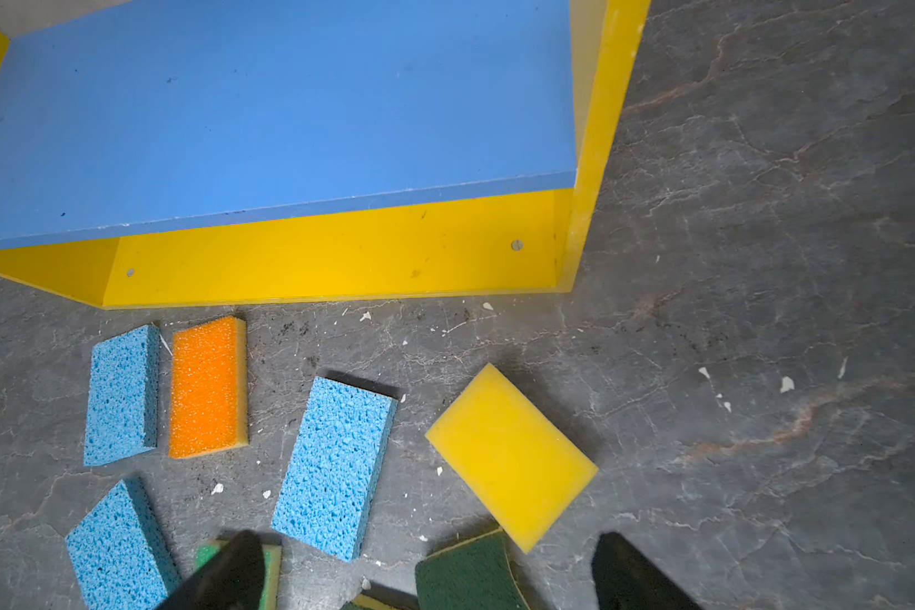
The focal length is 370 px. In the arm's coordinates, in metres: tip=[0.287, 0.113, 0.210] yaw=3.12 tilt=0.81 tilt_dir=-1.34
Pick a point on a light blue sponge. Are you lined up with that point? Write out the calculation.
Light blue sponge: at (336, 462)
Spot straight below the gripper: (489, 492)
Offset right in the picture ~ -0.123 m
Offset up in the picture ~ 0.018 m
Picture right, in the arm's axes = (cos(yaw), sin(yaw)) = (cos(3.12), sin(3.12)) = (-1.000, 0.022)
Picture up, in the arm's axes = (-sin(yaw), cos(yaw)) = (-0.022, -1.000)
Move = offset right * picture right + offset up * picture up = -0.123 * (-1.000, 0.022) + 0.018 * (-0.022, -1.000) = (0.123, -0.021) m
Goal = tip + move = (0.287, 0.113) + (0.123, -0.021) = (0.410, 0.092) m
Distance to move = sqrt(0.123**2 + (-0.021)**2) = 0.125 m
Lined up (within 0.02 m)? 0.125 >= 0.02, so no
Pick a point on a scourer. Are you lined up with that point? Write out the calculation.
Scourer: at (517, 462)
Spot straight below the gripper: (489, 492)
Offset right in the picture ~ 0.021 m
Offset up in the picture ~ 0.017 m
Picture right, in the arm's axes = (cos(yaw), sin(yaw)) = (cos(3.12), sin(3.12)) = (-1.000, 0.022)
Picture up, in the arm's axes = (-sin(yaw), cos(yaw)) = (-0.022, -1.000)
Move = offset right * picture right + offset up * picture up = 0.021 * (-1.000, 0.022) + 0.017 * (-0.022, -1.000) = (-0.021, -0.017) m
Goal = tip + move = (0.287, 0.113) + (-0.021, -0.017) = (0.266, 0.096) m
Distance to move = sqrt((-0.021)**2 + (-0.017)**2) = 0.027 m
Lined up (within 0.02 m)? 0.027 >= 0.02, so no
